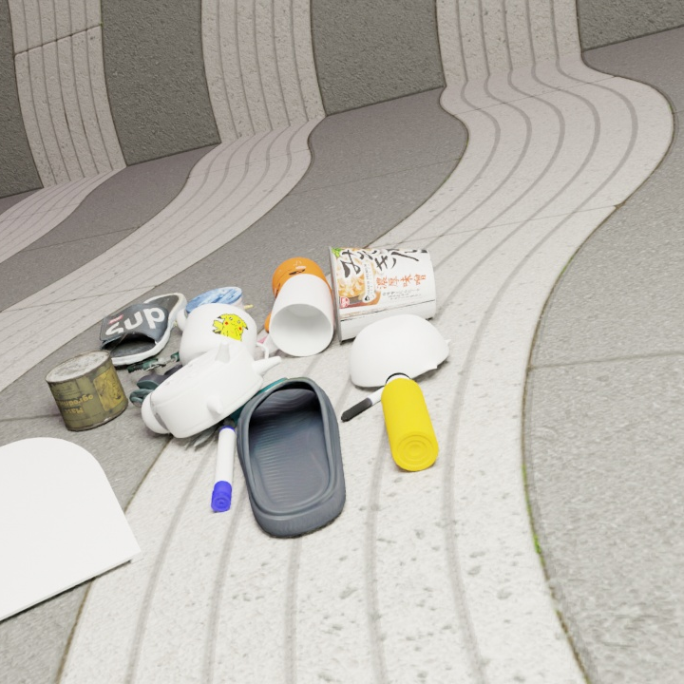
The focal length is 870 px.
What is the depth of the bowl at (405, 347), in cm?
98.9
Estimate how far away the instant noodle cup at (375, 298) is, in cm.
110.9
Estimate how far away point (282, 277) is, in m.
1.20
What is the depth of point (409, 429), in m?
0.83
